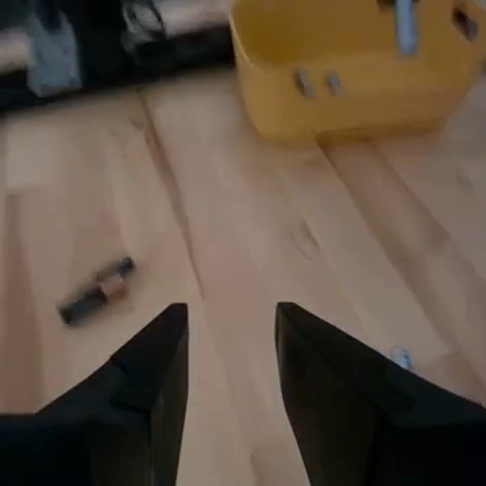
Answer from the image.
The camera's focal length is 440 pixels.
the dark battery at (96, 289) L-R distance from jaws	Left 7 centimeters
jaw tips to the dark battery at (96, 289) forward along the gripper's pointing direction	17 centimeters
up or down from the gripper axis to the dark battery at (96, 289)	Down
